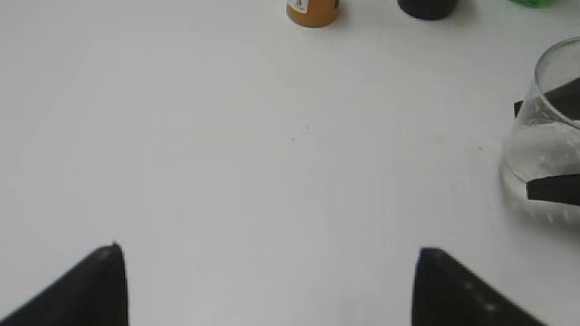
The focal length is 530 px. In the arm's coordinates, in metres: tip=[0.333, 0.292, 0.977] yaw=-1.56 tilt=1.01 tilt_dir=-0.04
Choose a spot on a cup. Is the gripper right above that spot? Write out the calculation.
Cup: pixel (566, 134)
Where the gripper would land: below the picture
Offset right in the picture: about 0.186 m
Offset up in the picture: about 0.149 m
Picture right, in the arm's axes = (cos(yaw), sin(yaw)) = (cos(-1.56), sin(-1.56)) = (0.011, -1.000)
Picture up, in the arm's axes = (-sin(yaw), cos(yaw)) = (1.000, 0.011)
Move = offset right * picture right + offset up * picture up = 0.186 * (0.011, -1.000) + 0.149 * (1.000, 0.011) = (0.151, -0.184) m
Target = tip + move = (0.333, 0.292) + (0.151, -0.184) = (0.484, 0.108) m
Distance to move = sqrt(0.151^2 + (-0.184)^2) = 0.238 m
Lined up (within 0.02 m)? 0.238 >= 0.02, so no
